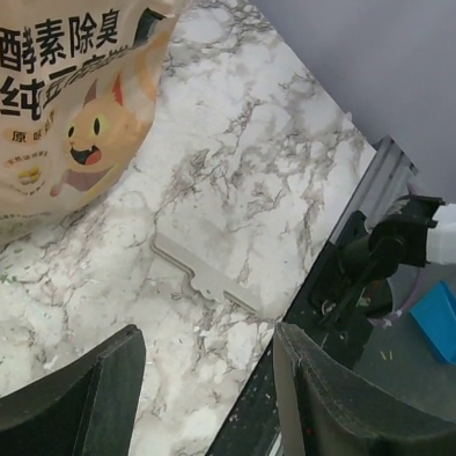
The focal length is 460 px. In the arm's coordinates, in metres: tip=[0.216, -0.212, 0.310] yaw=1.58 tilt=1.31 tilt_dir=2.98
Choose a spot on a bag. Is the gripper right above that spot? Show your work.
Bag: at (34, 86)
Where the gripper would land: (33, 411)
Error right in the picture ≈ -0.060 m
Error up in the picture ≈ 0.156 m
Picture right, in the arm's axes = (cos(yaw), sin(yaw)) = (cos(1.58), sin(1.58)) = (-0.009, 1.000)
Picture up, in the arm's axes = (-sin(yaw), cos(yaw)) = (-1.000, -0.009)
Move = error right * picture right + error up * picture up = -0.060 * (-0.009, 1.000) + 0.156 * (-1.000, -0.009) = (-0.155, -0.061) m
Target = tip + move = (0.216, -0.212) + (-0.155, -0.061) = (0.061, -0.273) m
Distance to move = sqrt((-0.155)^2 + (-0.061)^2) = 0.167 m
Lined up (within 0.02 m)? 0.167 >= 0.02, so no
